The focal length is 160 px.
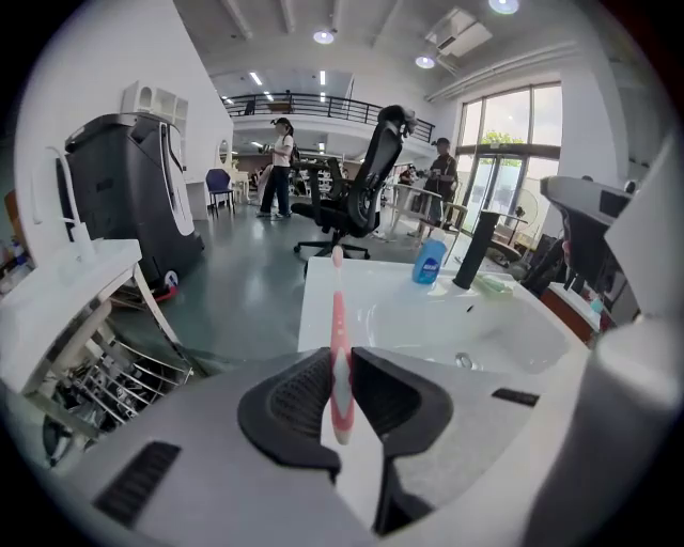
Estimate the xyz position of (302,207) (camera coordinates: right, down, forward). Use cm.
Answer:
(-26.2, -43.4, 105.4)

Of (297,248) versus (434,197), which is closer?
(297,248)

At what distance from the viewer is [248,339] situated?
0.64m

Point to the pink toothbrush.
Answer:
(338,354)

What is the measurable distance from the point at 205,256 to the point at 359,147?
637.1 centimetres

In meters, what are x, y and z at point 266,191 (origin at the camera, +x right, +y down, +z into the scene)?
(-1.207, -1.285, 2.333)

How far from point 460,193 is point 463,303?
5.83 m

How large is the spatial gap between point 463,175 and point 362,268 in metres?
6.10

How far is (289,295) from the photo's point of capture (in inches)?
37.02

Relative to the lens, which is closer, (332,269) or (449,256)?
(332,269)

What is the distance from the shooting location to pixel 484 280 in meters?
0.32

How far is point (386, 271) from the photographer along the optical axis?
0.32 meters

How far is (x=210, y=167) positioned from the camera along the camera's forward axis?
2.23 meters

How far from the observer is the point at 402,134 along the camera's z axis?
2.504 ft

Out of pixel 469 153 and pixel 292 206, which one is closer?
pixel 292 206

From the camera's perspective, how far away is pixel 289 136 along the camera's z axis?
6.201 feet

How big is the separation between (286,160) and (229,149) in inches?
89.62

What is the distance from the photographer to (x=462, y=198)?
4.09m
